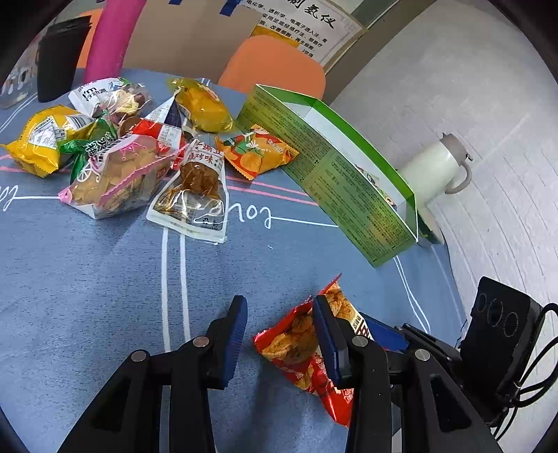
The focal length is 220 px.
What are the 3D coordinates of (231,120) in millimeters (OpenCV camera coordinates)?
(-57, -151, 221)

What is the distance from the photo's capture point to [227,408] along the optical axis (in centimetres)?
9.4

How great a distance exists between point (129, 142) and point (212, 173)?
0.239 feet

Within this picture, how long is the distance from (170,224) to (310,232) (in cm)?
13.4

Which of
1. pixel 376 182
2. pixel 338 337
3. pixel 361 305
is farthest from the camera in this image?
pixel 376 182

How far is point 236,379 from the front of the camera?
10.7 cm

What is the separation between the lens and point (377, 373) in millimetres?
57

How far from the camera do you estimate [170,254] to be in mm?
127

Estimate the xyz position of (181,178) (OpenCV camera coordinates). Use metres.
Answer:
(-0.074, -0.050, 0.144)

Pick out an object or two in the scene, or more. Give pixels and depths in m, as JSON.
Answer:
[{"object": "orange packet", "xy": [255, 155], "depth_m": 0.200}, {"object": "white jug", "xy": [432, 171], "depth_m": 0.440}]

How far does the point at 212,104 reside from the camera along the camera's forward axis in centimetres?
19.5

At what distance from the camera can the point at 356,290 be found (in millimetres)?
210

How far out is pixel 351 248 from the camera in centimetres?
24.1

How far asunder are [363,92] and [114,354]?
1135 mm

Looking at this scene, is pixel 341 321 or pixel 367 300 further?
pixel 367 300

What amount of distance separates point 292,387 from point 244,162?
0.195 metres

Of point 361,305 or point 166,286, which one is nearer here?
point 166,286

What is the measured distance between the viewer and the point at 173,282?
0.391 ft
